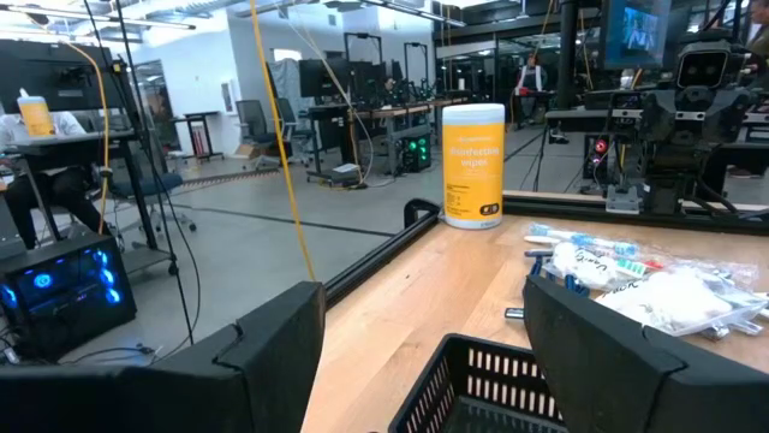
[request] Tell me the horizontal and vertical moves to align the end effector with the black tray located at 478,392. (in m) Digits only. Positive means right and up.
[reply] 0.063, -0.181
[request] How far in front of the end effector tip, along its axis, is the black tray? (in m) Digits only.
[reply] 0.149
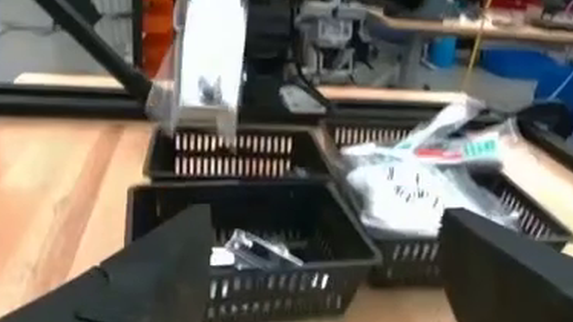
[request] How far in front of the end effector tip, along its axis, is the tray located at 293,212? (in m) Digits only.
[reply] 0.263
